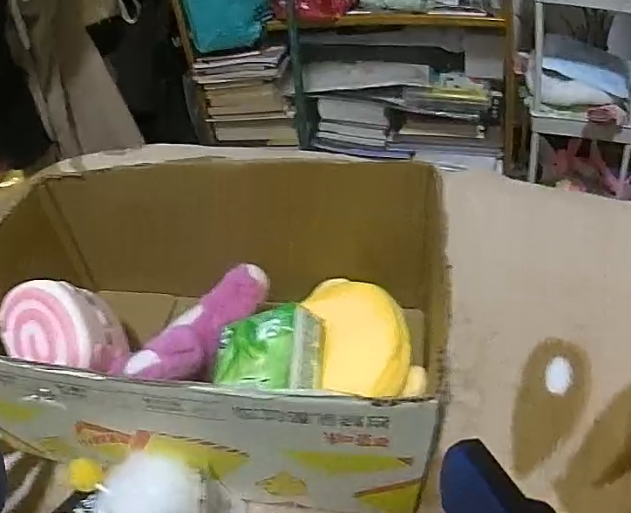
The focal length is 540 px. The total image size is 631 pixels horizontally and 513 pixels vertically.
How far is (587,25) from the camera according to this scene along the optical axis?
3.023 ft

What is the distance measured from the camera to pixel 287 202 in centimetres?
29.8

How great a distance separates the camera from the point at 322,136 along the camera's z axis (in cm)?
115.4

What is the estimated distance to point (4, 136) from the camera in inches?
39.86

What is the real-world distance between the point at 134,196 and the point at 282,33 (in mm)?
851

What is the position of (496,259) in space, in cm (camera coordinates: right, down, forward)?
(13.4, 0.1, 38.2)

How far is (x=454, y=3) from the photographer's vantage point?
96.6cm

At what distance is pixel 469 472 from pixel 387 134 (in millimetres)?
1082

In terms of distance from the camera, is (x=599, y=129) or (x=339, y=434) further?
(x=599, y=129)

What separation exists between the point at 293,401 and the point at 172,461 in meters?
0.083

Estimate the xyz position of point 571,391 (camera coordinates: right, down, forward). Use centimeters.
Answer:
(15.4, 7.5, 28.6)

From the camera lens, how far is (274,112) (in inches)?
44.32

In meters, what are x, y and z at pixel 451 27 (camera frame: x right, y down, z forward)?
(0.281, -0.451, 0.981)

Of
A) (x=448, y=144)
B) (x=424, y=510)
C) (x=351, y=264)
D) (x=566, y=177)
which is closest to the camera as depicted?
(x=424, y=510)

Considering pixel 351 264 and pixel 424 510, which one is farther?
pixel 351 264

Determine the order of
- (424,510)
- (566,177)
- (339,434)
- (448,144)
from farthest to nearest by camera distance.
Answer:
(448,144), (566,177), (424,510), (339,434)

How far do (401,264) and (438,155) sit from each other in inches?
33.70

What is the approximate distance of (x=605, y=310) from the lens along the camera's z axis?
33.0cm

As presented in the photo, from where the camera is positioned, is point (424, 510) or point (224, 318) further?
point (224, 318)

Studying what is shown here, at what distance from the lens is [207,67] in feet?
3.530

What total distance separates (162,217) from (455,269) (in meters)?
0.205

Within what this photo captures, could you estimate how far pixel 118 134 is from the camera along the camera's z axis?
114.8cm

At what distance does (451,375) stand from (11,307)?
0.257 m
